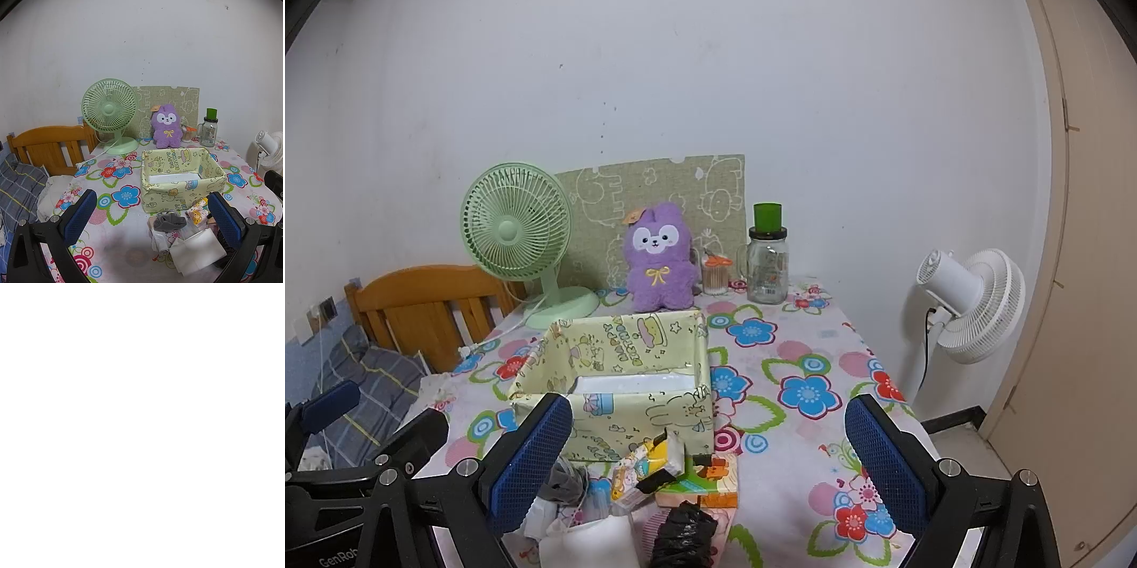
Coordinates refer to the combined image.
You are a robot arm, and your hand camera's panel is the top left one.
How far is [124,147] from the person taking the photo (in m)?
0.61

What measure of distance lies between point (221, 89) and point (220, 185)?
0.60m

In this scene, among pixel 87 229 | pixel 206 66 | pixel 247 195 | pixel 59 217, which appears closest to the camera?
pixel 59 217

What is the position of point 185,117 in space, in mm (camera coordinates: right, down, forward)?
(239, -137, 699)

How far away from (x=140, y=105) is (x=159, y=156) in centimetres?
38.4

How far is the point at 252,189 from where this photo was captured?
1.009ft

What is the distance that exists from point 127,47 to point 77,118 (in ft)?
1.58

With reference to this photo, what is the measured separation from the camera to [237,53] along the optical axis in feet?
1.69

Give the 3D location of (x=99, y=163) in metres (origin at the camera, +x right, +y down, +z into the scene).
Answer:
(-0.172, 0.088, 0.528)

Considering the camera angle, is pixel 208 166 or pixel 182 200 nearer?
pixel 182 200

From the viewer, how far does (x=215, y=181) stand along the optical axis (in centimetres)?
25.1

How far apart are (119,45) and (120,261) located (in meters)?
0.83

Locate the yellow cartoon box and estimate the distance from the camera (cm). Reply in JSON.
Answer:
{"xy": [181, 174], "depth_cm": 41.0}

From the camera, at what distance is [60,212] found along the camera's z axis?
0.948 ft

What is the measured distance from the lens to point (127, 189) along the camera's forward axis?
383 mm

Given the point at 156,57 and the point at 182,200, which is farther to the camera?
the point at 156,57

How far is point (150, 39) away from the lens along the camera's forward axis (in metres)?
0.55

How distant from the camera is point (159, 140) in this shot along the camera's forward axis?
0.61 m
